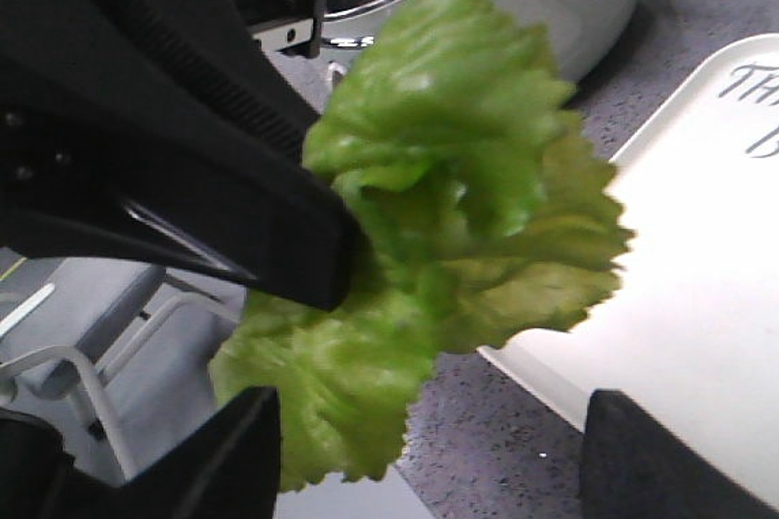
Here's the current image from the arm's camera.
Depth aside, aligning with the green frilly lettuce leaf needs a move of 6 mm right and 47 mm up.
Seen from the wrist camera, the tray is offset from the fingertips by 137 mm right.
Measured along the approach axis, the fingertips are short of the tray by 172 mm.
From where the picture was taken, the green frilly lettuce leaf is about 102 mm away.
